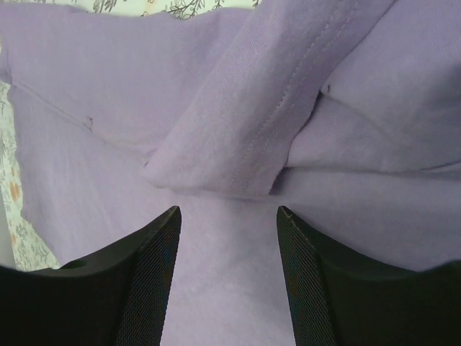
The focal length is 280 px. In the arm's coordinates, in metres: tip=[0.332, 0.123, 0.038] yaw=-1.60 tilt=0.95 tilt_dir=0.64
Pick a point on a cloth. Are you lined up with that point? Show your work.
Cloth: at (379, 185)
Going straight down, the gripper lands at: (256, 203)
Gap right in the image: about 0.065 m
Gap up in the image: about 0.020 m
Image right, in the arm's axes = (cos(yaw), sin(yaw)) = (cos(-1.60), sin(-1.60)) = (-0.029, -1.000)
Image up, in the arm's axes = (-sin(yaw), cos(yaw)) = (1.000, -0.029)
Move = gap right * image right + gap up * image up = 0.065 * (-0.029, -1.000) + 0.020 * (1.000, -0.029) = (0.018, -0.066) m
New position = tip + move = (0.332, 0.123) + (0.018, -0.066) = (0.350, 0.057) m
Distance to move = sqrt(0.018^2 + (-0.066)^2) = 0.068 m
Lined up (within 0.02 m)? 0.068 >= 0.02, so no
